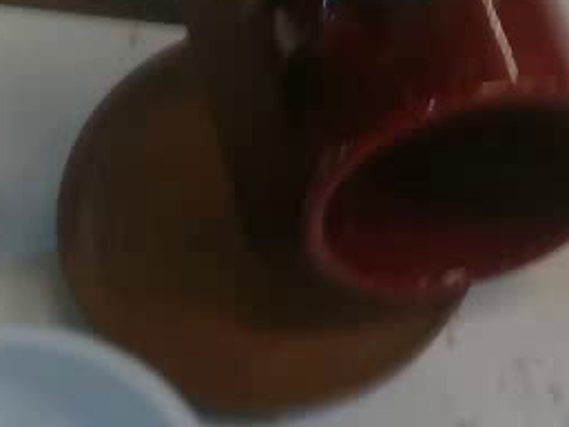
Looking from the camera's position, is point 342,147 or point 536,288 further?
point 536,288

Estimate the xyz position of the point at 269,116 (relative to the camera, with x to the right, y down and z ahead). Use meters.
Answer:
(-0.004, -0.027, 0.377)

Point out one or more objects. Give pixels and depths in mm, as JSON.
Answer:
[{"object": "red mug", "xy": [463, 153], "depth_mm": 437}]

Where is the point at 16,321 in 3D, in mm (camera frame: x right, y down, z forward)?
(-92, 38, 478)

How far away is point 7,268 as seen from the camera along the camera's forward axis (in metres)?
0.49

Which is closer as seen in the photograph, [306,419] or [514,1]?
[514,1]

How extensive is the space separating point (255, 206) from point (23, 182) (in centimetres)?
11.2

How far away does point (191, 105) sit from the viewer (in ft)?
1.60

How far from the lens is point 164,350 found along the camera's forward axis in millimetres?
450

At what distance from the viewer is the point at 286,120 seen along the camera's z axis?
385 mm

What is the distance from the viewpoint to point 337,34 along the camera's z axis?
1.171 feet

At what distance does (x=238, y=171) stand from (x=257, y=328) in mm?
66

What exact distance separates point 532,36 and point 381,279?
0.10 m

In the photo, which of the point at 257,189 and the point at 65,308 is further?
the point at 65,308

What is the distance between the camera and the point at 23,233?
1.619 ft

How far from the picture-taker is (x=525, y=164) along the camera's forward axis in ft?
1.39

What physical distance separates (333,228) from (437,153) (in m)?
0.06

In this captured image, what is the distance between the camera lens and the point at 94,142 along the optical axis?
19.06 inches
